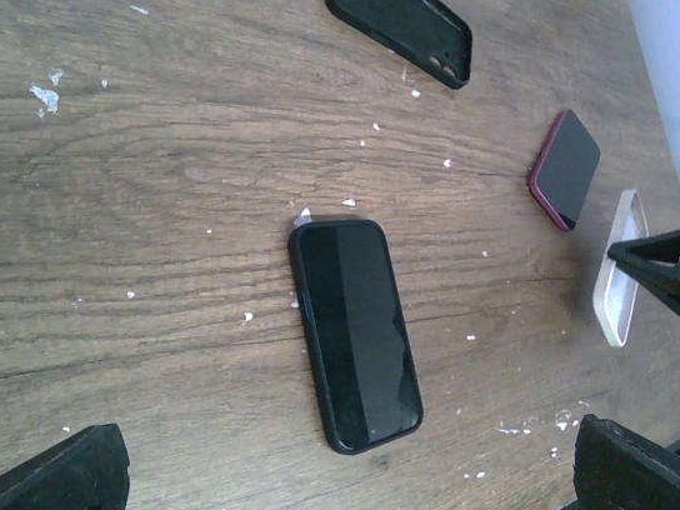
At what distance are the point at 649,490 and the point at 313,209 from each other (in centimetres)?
28.9

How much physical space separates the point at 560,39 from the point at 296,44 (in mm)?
387

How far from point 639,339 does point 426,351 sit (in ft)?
1.028

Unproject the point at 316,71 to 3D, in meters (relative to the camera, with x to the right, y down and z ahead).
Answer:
(-0.018, -0.139, 0.376)

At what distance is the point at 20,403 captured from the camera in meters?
0.229

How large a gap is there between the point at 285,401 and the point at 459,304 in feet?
0.561

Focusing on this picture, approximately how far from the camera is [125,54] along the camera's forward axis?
11.79 inches

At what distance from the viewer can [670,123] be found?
0.732m

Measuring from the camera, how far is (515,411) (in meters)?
0.401

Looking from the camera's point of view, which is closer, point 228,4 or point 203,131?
point 203,131

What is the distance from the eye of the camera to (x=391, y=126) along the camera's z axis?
0.405 metres

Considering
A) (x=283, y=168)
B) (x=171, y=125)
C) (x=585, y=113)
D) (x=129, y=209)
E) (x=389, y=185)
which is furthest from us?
(x=585, y=113)

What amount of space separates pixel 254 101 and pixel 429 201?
16.0 cm

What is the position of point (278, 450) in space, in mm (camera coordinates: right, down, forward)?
(-37, 117, 288)

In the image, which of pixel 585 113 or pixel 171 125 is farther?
pixel 585 113

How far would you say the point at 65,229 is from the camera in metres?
0.258

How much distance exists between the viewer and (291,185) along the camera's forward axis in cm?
33.9

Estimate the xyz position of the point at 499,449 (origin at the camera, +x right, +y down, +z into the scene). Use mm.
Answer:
(127, 155, 381)

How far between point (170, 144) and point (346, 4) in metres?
0.201

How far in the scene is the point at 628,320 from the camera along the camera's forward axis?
0.477m

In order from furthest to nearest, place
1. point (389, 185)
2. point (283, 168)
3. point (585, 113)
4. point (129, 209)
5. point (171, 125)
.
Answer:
point (585, 113)
point (389, 185)
point (283, 168)
point (171, 125)
point (129, 209)

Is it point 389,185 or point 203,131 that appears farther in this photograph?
point 389,185

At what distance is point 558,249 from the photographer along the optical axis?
1.600ft
